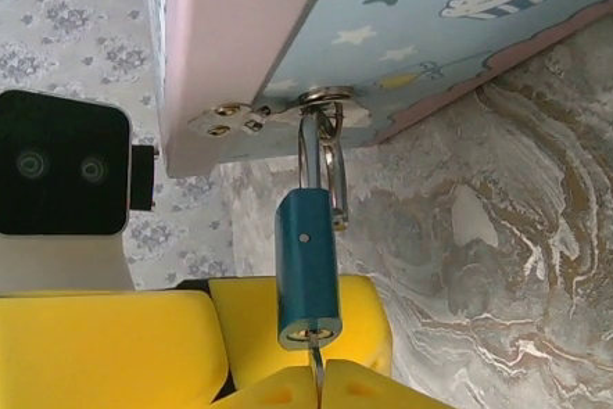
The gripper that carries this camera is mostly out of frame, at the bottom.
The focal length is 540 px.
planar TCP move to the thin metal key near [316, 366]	Left by 0 millimetres, up by 8 millimetres.
